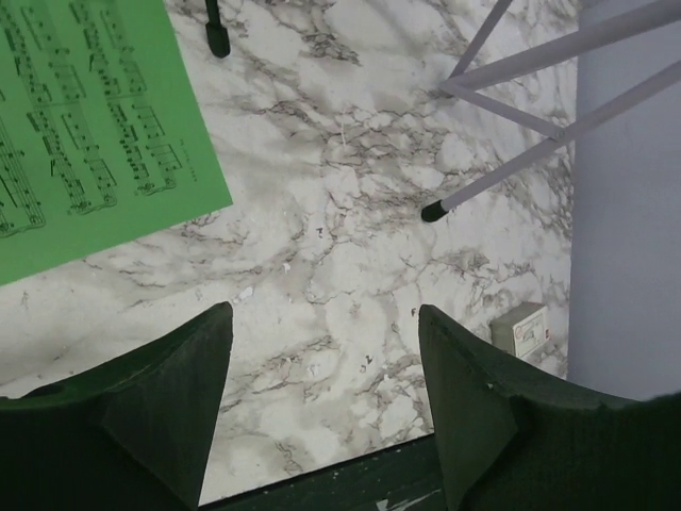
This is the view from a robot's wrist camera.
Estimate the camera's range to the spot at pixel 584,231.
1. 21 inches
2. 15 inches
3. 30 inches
3.
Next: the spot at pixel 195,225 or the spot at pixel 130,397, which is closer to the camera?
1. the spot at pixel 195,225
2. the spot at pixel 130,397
2.
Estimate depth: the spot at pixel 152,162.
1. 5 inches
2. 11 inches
2.
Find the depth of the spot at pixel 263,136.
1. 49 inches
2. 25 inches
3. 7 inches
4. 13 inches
4.
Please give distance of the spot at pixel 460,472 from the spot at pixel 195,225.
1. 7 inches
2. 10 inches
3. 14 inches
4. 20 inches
2.
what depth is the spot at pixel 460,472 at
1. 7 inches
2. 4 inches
2.
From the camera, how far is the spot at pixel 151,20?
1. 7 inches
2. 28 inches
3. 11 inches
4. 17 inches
3.
